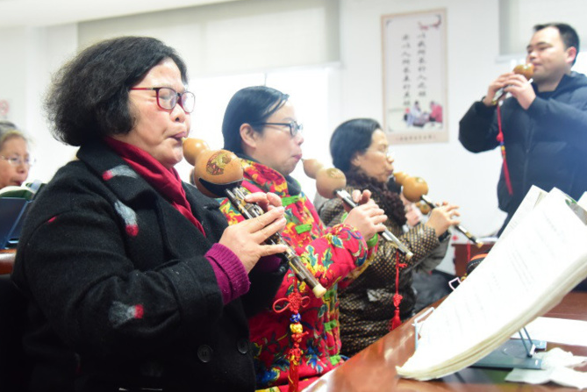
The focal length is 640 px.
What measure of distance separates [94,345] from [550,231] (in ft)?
2.11

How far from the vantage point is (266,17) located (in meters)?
5.23

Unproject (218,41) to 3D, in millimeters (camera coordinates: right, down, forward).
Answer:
(-645, -1319, 5404)

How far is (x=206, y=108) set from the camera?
5569 millimetres

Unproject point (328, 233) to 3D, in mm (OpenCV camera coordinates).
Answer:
(80, 86, 1463)

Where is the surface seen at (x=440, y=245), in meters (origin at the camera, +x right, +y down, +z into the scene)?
(0.53, 0.18, 2.31)

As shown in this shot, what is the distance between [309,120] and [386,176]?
2.62 m

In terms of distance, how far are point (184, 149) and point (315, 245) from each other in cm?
43

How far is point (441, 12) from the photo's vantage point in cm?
469

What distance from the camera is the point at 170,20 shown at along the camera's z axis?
18.2 ft

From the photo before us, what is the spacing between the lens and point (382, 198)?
231 cm

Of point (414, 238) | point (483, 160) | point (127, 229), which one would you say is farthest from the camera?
point (483, 160)

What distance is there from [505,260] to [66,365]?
0.71 meters

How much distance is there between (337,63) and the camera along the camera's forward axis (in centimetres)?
500

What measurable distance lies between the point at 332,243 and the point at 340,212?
863 millimetres

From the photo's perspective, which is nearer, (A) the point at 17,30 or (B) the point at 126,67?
(B) the point at 126,67

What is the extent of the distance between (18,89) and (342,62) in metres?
3.10

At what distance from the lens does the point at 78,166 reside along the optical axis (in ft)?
3.61

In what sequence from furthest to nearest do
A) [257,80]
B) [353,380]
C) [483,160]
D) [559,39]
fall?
[257,80] → [483,160] → [559,39] → [353,380]

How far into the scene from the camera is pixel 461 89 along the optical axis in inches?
183

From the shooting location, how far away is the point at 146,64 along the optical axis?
1185 mm

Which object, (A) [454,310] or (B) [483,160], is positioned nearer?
(A) [454,310]
